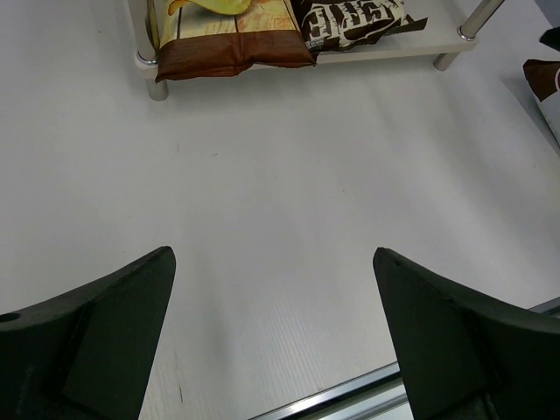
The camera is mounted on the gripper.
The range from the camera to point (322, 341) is 375 mm.
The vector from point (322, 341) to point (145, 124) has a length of 336 mm.
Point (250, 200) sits 417 mm from the camera.
